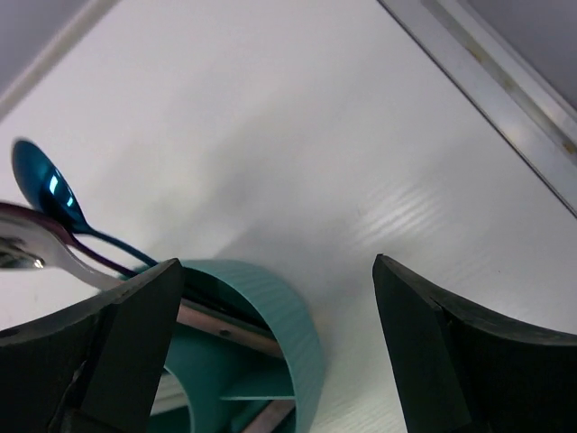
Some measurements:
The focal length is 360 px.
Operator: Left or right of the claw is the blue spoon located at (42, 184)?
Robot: Left, that's it.
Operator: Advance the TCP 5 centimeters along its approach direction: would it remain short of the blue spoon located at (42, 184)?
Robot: no
